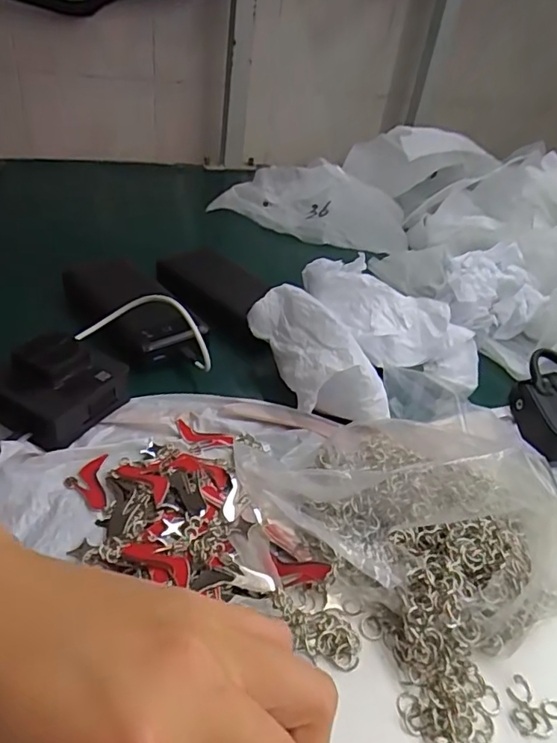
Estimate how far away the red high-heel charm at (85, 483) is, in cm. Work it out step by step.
Endpoints: (99, 456), (98, 511)
True size ≈ 3.6 cm
Size in the image = √((99 − 98)² + (511 − 456)²) = 55 px
Focal length ≈ 540 px
Distance from the camera = focal length × true size ÷ size in the image = 540 × 3.6 ÷ 55 = 35.3 cm
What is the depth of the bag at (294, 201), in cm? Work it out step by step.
Endpoints: (223, 192), (405, 250)
True size ≈ 25.8 cm
Size in the image = √((405 − 223)² + (250 − 192)²) = 191 px
Distance from the camera = focal length × true size ÷ size in the image = 540 × 25.8 ÷ 191 = 72.9 cm
